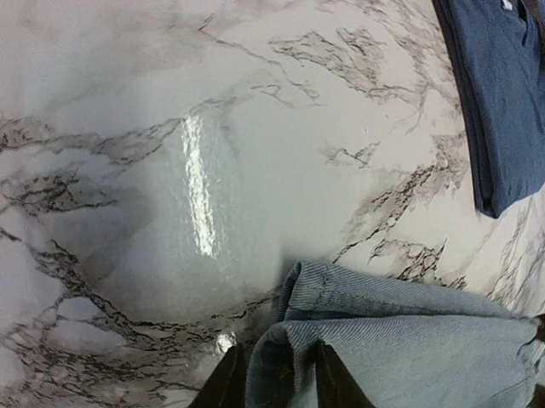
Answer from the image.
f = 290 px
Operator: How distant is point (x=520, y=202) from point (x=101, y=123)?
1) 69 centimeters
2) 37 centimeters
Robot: 2
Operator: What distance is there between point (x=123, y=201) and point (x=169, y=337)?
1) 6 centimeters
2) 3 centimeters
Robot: 1
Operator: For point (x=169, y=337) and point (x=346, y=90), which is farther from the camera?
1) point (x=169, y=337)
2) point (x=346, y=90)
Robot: 2
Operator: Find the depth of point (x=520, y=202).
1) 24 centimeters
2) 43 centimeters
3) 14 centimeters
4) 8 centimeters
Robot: 1
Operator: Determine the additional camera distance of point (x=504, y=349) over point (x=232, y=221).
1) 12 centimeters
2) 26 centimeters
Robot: 1
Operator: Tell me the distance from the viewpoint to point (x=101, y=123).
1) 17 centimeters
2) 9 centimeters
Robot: 2
